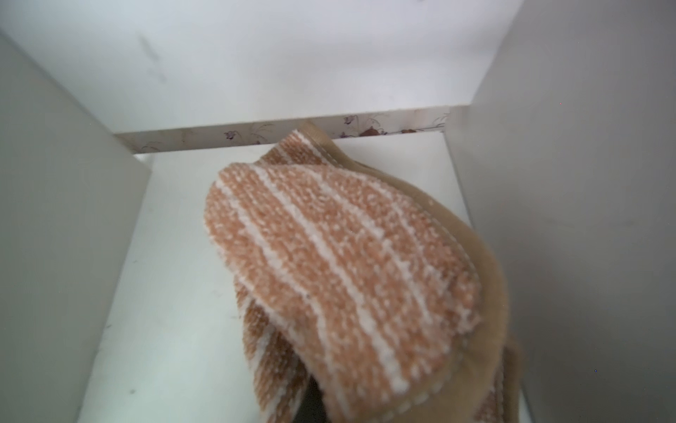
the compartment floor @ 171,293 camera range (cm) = 10.4
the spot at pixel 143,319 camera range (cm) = 9.9
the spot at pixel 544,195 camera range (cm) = 7.9
